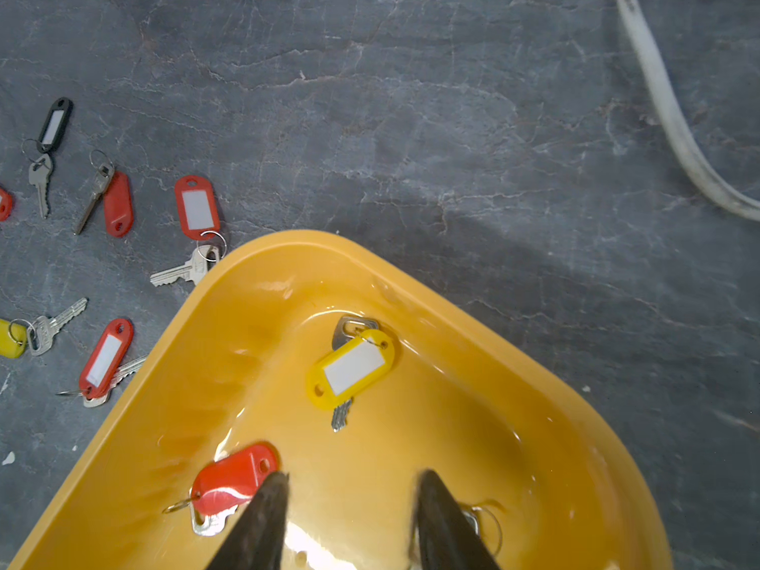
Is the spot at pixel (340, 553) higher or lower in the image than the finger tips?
lower
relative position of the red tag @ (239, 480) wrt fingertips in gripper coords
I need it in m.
left: 0.058, then down: 0.070, then forward: 0.049
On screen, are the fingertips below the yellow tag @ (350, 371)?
yes
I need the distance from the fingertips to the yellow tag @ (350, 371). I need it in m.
0.071
